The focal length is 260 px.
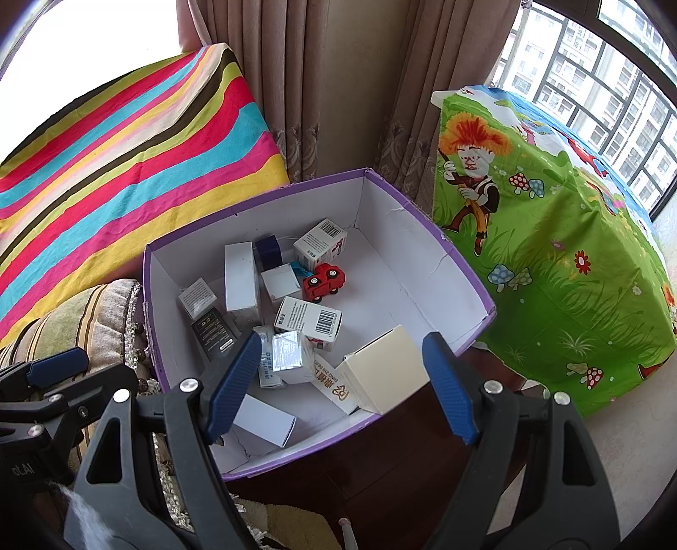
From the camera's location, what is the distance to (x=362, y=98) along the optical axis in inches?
28.80

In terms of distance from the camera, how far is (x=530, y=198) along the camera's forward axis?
323 millimetres

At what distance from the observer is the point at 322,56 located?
49.8 cm

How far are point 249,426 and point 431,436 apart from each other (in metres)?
0.719

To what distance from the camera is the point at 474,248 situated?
1.533 ft

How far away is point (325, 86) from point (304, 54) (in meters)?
0.136

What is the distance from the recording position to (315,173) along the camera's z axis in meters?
0.842

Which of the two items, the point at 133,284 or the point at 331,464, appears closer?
the point at 133,284

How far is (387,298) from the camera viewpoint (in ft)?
1.137

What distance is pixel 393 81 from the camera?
72.8 centimetres

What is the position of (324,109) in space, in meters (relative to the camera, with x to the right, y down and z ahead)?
(-0.055, -0.465, 0.687)

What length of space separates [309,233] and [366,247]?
3.73 inches

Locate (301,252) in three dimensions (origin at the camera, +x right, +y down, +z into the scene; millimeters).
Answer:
(-52, -15, 327)

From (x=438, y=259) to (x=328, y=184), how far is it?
160mm

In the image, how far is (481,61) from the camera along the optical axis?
44.5 cm

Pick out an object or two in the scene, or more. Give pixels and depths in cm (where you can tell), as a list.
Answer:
- red toy car (323, 281): 31.6 cm
- rainbow-striped cloth (118, 156)
- window (593, 63)
- green cartoon-print cloth (550, 236): 31.7 cm
- cream box (385, 368): 17.2 cm
- black carton (213, 334): 24.4 cm

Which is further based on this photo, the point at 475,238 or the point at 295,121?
the point at 295,121

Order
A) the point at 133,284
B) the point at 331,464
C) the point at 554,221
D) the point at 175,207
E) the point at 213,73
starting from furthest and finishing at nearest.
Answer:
the point at 331,464
the point at 213,73
the point at 554,221
the point at 175,207
the point at 133,284
